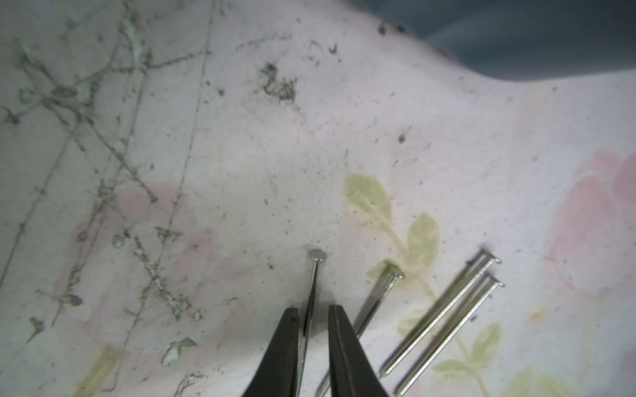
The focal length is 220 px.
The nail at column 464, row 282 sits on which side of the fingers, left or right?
right

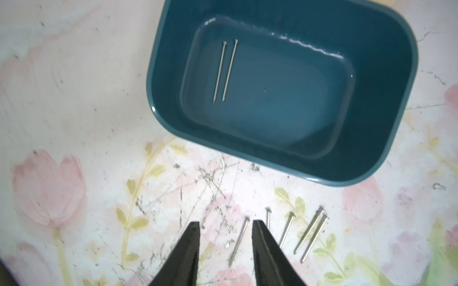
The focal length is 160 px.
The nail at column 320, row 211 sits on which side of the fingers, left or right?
right

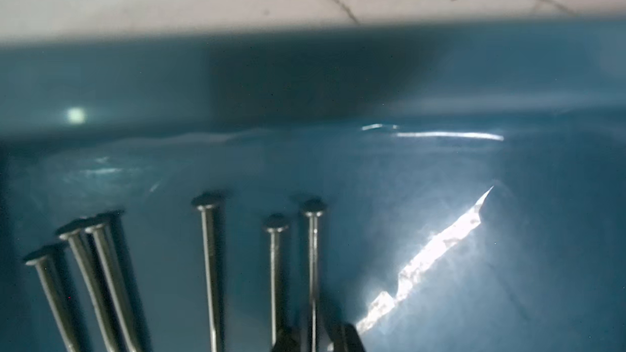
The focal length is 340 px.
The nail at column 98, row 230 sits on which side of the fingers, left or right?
left

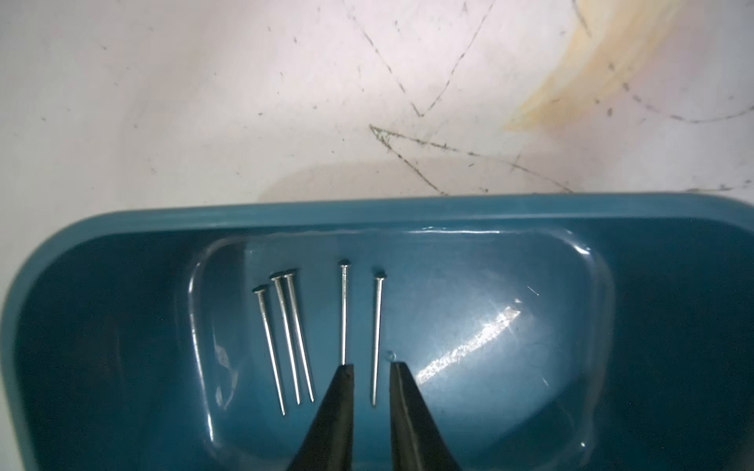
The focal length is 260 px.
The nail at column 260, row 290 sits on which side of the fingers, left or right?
left

